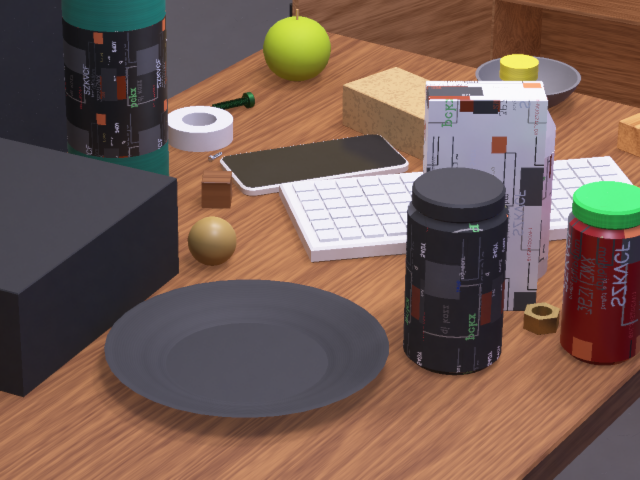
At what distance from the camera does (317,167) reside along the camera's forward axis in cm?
198.2

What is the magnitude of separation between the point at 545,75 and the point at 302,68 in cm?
23.4

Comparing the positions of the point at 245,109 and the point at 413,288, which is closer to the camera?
the point at 413,288

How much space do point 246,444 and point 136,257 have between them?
0.747ft

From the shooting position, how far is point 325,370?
1666 mm

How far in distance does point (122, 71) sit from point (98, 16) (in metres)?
0.05

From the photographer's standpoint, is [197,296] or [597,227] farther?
[197,296]

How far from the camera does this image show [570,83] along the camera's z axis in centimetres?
213.8

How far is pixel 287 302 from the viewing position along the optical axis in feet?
5.72

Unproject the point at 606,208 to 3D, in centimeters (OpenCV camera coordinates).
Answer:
(20.8, -2.3, 163.1)

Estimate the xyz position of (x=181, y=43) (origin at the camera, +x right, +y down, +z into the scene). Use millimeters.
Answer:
(-275, -390, 4455)

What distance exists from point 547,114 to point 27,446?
0.49 m

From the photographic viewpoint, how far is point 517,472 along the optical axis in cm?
154.9

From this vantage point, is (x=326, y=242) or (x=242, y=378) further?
(x=326, y=242)

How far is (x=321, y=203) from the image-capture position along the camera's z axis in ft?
6.22

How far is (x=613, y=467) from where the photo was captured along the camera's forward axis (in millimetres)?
3055

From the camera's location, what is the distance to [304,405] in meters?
1.60
